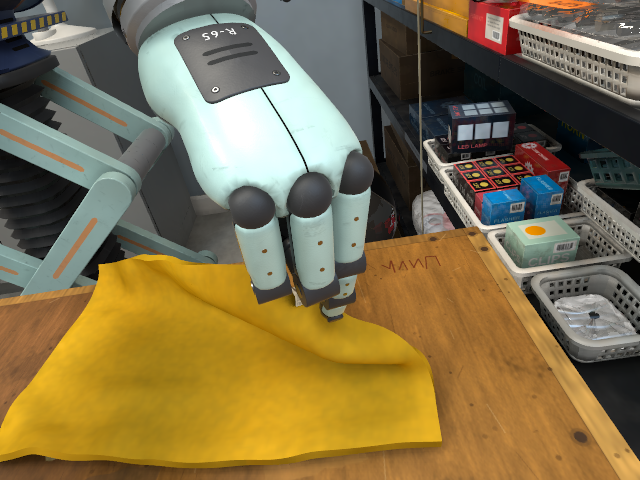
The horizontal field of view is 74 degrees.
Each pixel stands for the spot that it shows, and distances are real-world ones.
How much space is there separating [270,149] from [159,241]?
792 mm

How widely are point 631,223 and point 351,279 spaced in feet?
1.129

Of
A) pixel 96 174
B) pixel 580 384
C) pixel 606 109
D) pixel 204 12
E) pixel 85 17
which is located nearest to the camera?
pixel 204 12

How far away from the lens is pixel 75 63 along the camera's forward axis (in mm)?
1188

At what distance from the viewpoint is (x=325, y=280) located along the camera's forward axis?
17.5 cm

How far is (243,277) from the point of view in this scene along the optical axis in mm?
247

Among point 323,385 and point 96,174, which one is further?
point 96,174

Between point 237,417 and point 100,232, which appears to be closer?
point 237,417

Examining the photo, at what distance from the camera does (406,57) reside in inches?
38.18

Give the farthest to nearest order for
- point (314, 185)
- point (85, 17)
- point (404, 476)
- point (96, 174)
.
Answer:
point (85, 17), point (96, 174), point (404, 476), point (314, 185)

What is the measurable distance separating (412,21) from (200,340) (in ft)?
1.980

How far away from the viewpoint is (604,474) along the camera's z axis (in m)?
0.196

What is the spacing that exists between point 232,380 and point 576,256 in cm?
41.0

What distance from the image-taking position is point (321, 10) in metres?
1.549

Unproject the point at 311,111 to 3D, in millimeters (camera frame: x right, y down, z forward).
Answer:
(-3, -47, 155)

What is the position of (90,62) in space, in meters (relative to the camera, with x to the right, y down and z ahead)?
(-0.670, -0.518, 1.230)

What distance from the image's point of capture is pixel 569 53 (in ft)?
0.942

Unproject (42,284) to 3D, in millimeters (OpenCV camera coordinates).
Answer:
(-427, 69, 649)

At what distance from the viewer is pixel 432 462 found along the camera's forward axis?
212 millimetres

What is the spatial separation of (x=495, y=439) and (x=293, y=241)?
0.503ft

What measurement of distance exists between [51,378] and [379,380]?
0.223 meters

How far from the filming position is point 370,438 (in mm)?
220

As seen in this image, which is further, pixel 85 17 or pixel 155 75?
pixel 85 17
